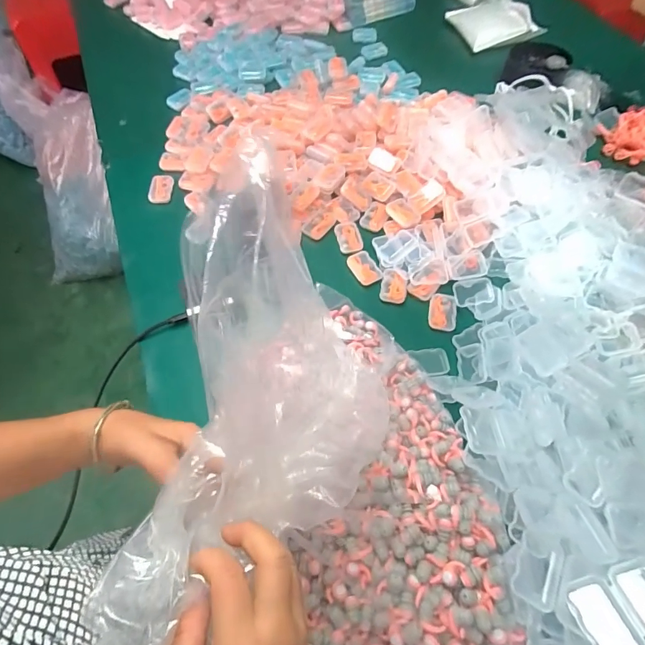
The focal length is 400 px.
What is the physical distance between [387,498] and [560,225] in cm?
46.5

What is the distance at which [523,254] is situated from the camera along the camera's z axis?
58.9 centimetres

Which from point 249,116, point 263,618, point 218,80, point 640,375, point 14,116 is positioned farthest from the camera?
point 14,116

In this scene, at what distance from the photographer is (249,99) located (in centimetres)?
80.1

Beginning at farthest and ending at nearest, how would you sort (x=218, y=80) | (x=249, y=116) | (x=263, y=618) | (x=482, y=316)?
(x=218, y=80) > (x=249, y=116) > (x=482, y=316) > (x=263, y=618)

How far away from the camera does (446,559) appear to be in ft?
1.165

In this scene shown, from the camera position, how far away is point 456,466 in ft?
1.329

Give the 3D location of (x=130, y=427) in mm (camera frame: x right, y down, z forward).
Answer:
(-157, 86, 326)

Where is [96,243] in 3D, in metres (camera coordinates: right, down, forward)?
(-0.755, -0.265, 1.332)

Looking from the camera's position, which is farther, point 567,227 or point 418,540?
point 567,227

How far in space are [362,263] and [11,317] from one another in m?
1.405

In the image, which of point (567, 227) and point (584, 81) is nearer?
point (567, 227)

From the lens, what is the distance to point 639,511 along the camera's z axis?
1.151ft

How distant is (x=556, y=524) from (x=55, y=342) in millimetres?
1595

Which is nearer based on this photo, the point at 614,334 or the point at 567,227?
the point at 614,334

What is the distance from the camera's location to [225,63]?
868 millimetres

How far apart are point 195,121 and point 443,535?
80.7 centimetres

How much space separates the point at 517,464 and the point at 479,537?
83mm

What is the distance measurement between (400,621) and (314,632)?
0.079 meters

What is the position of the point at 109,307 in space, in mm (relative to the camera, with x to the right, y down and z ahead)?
(-786, -56, 1474)

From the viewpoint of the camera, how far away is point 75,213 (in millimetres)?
1438

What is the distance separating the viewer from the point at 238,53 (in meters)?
0.884

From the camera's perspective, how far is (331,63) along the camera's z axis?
795mm
